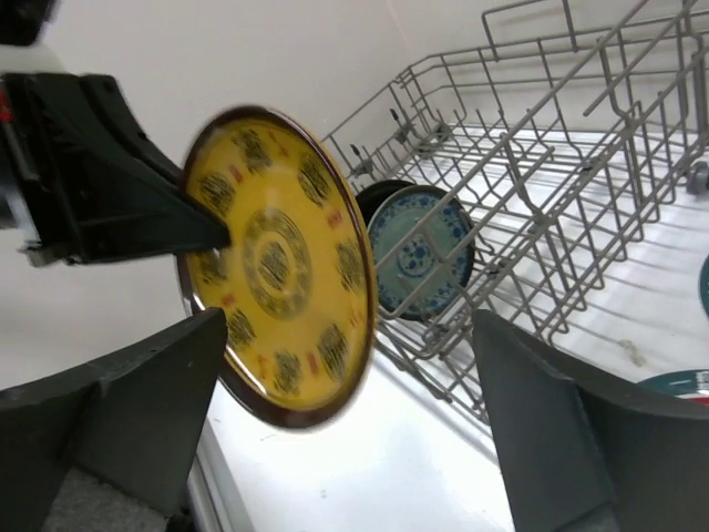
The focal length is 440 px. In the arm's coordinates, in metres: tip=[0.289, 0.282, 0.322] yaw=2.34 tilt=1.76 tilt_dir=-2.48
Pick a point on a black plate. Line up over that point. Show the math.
Black plate: pixel (382, 194)
Going straight down, the gripper lands: below the image
Error right in the image: about -0.043 m
Error up in the image: about 0.324 m
Image right, in the arm's axes = (cos(yaw), sin(yaw)) = (cos(2.34), sin(2.34)) = (-0.696, 0.718)
Image up, in the arm's axes = (-sin(yaw), cos(yaw)) = (-0.718, -0.696)
Move = error right * image right + error up * image up = -0.043 * (-0.696, 0.718) + 0.324 * (-0.718, -0.696) = (-0.203, -0.256) m
Goal = tip + move = (0.289, 0.282) + (-0.203, -0.256) = (0.086, 0.026) m
Distance to move = sqrt((-0.203)^2 + (-0.256)^2) = 0.327 m
Lined up already (within 0.02 m)? 0.327 >= 0.02, so no
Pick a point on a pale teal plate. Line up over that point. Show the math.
Pale teal plate: pixel (421, 249)
Going straight down, the gripper lands: below the image
Error right in the image: about -0.030 m
Error up in the image: about 0.288 m
Image right, in the arm's axes = (cos(yaw), sin(yaw)) = (cos(2.34), sin(2.34)) = (-0.696, 0.718)
Image up, in the arm's axes = (-sin(yaw), cos(yaw)) = (-0.718, -0.696)
Move = error right * image right + error up * image up = -0.030 * (-0.696, 0.718) + 0.288 * (-0.718, -0.696) = (-0.186, -0.222) m
Goal = tip + move = (0.289, 0.282) + (-0.186, -0.222) = (0.103, 0.060) m
Distance to move = sqrt((-0.186)^2 + (-0.222)^2) = 0.290 m
Lined up already (within 0.02 m)? 0.290 >= 0.02, so no
